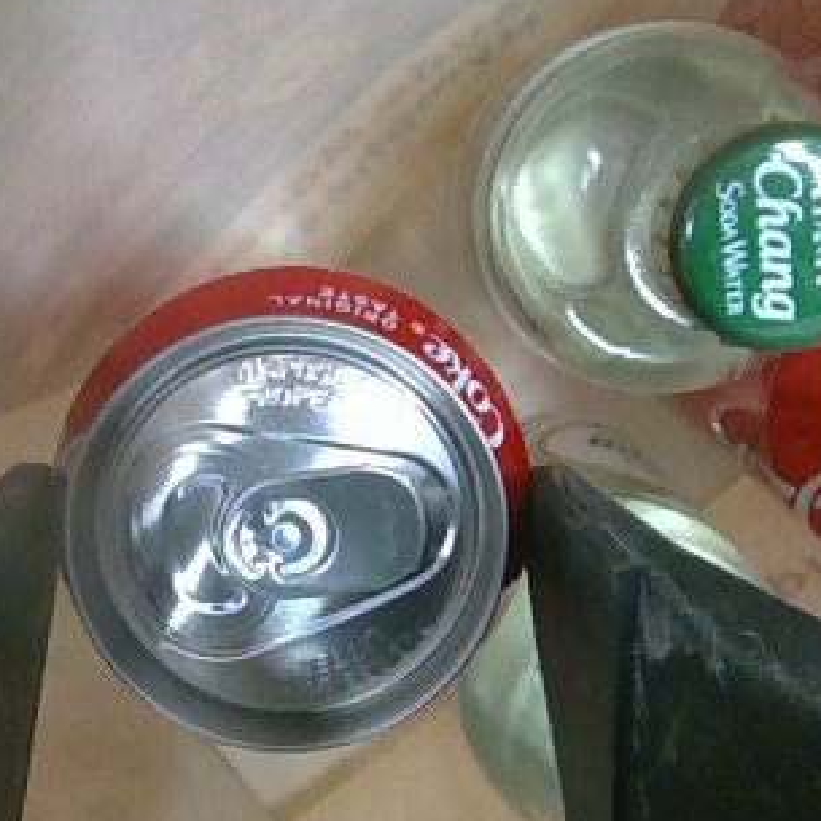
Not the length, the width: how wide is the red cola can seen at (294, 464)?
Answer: 5.6 cm
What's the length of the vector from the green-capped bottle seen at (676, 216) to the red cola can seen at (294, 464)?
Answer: 5.4 cm
